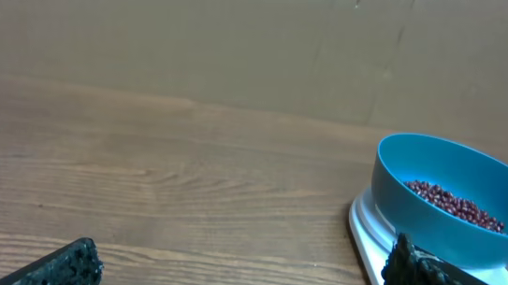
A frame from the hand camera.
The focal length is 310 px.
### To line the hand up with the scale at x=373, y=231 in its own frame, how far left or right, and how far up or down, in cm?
13.0 cm right, then 14.4 cm down

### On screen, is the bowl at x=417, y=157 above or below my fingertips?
above

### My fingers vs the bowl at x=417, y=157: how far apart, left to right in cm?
21.1 cm right

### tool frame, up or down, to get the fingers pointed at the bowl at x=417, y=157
down

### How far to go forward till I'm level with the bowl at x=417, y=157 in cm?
26.4 cm

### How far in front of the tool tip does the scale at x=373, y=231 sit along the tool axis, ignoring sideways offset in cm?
17.5 cm

